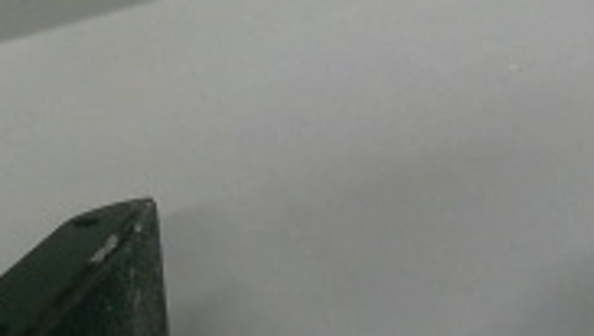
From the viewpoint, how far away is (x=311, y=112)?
125mm

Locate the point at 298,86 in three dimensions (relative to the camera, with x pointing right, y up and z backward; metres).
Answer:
(0.001, 0.014, -0.128)

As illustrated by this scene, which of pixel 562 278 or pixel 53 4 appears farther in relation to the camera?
pixel 53 4

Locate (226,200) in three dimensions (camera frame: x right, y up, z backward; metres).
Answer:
(-0.011, -0.005, -0.117)

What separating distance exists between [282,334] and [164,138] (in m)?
0.040

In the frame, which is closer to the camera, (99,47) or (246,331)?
(246,331)

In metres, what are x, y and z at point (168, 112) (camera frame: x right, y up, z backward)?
(-0.022, 0.009, -0.126)

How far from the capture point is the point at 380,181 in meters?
0.118

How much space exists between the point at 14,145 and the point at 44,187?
0.033ft

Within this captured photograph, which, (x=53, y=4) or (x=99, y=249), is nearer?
(x=99, y=249)

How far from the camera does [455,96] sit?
126 mm

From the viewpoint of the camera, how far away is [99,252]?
0.079m

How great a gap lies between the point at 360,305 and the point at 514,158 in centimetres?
3.8

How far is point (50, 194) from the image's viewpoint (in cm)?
11.8

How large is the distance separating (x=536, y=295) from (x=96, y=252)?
66mm

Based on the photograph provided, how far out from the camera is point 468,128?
0.123 m

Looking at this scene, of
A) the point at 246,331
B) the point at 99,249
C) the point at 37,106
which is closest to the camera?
the point at 99,249

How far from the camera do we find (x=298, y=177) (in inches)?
4.67

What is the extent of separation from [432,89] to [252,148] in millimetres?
34

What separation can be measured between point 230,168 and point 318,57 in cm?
2.8

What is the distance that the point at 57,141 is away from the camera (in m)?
0.123

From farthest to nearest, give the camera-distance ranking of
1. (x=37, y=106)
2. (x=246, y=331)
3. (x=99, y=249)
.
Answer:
1. (x=37, y=106)
2. (x=246, y=331)
3. (x=99, y=249)

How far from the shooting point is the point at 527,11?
13.7 centimetres
